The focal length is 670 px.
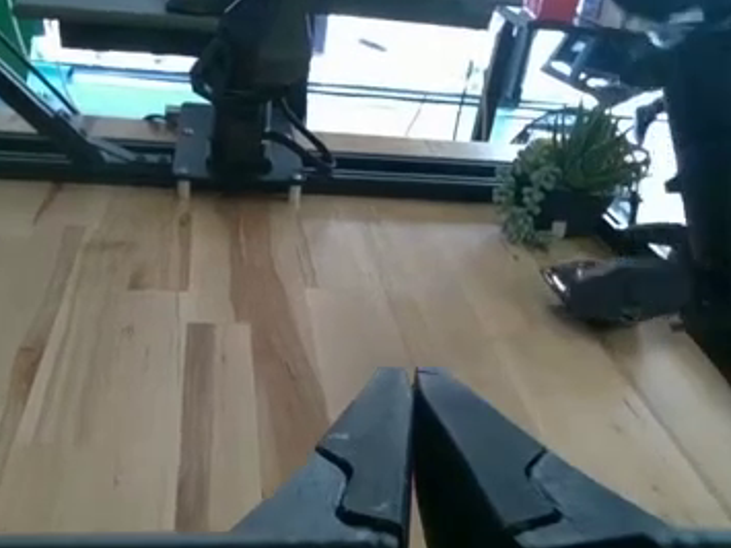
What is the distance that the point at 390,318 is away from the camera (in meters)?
0.515

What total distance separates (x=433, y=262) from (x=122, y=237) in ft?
0.886

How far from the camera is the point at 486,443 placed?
7.5 centimetres

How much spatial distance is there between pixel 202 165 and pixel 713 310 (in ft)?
1.566

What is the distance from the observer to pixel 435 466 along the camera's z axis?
0.271ft

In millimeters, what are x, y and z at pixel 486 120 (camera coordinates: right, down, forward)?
(562, -710, 3099)

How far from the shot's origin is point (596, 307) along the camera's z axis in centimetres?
54.2

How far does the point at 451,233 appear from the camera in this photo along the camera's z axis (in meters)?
0.654

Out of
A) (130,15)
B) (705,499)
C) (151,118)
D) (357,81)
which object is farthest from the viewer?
(357,81)

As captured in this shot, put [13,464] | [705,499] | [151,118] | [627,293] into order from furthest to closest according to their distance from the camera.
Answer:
1. [151,118]
2. [627,293]
3. [705,499]
4. [13,464]

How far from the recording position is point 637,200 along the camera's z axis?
689mm

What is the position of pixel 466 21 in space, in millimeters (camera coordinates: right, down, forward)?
(165, -413, 1093)

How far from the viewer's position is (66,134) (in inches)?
24.11

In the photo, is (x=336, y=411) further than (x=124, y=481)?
Yes

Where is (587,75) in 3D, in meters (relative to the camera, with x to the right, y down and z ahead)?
(1.084, -0.969, 3.265)

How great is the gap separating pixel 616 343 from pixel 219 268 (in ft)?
1.059

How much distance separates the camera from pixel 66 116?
2.013 ft

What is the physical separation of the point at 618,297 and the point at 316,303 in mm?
244

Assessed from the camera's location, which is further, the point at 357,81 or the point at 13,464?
the point at 357,81

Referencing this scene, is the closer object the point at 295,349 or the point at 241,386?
the point at 241,386

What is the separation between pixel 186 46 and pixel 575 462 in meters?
0.855

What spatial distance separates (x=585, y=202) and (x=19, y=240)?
1.677ft

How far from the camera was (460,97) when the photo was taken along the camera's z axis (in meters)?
3.507
